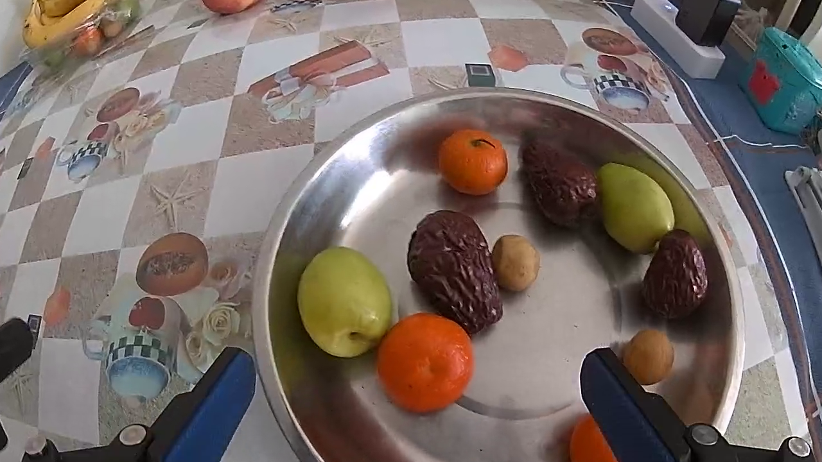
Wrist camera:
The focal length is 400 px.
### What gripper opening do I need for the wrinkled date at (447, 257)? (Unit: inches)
I'd estimate 1.3 inches.

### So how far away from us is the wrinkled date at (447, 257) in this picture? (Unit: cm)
16.5 centimetres.

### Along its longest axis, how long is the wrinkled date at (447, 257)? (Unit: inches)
It's about 2.2 inches long.

